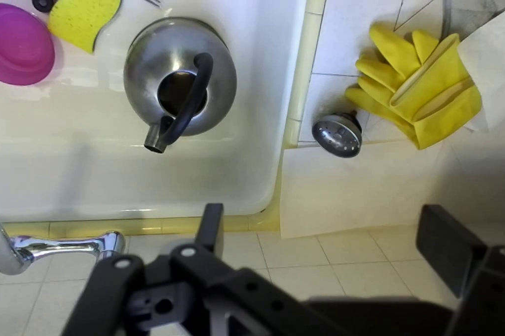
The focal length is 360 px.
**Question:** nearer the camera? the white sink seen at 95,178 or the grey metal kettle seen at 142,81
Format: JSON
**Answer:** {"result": "grey metal kettle"}

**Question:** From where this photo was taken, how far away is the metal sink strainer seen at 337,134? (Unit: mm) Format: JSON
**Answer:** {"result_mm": 549}

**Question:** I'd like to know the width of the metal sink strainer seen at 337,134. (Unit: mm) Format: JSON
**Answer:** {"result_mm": 76}

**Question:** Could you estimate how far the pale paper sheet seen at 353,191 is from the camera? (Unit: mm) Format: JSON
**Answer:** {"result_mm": 654}

